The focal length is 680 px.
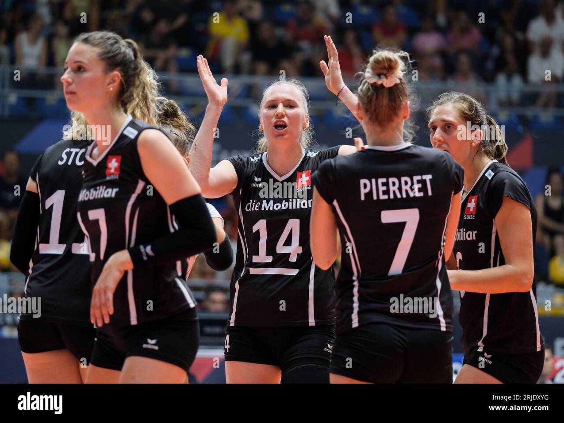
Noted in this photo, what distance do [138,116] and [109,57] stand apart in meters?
0.29

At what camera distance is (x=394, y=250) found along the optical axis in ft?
9.18

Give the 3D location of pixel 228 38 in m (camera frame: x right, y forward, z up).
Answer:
(-0.93, 11.87, 3.02)

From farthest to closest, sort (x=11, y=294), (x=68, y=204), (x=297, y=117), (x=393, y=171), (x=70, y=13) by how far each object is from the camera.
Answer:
1. (x=70, y=13)
2. (x=11, y=294)
3. (x=297, y=117)
4. (x=68, y=204)
5. (x=393, y=171)

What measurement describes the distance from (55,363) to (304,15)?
33.7ft

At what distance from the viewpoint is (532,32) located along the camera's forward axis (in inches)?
485

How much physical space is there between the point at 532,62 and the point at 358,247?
10.3m

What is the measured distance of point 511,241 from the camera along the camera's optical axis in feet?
11.5

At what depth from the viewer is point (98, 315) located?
2.79 m

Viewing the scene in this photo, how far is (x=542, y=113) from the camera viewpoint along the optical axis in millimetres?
9955

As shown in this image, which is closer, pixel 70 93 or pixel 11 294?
pixel 70 93

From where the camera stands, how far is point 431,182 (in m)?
2.83

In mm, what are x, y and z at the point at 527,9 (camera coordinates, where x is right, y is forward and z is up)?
(4658, 12860, 3832)

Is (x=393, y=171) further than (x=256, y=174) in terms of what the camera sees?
No

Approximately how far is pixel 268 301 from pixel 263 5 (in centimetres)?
1053

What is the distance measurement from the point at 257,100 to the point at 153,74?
5791 mm

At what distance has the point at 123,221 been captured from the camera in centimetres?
280

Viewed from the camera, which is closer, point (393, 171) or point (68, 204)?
point (393, 171)

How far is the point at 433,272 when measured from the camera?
2866 millimetres

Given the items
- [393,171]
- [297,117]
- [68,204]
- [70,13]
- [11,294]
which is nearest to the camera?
[393,171]

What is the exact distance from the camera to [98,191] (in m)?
2.85

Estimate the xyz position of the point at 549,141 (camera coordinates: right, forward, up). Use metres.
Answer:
(4.00, 10.16, 1.05)
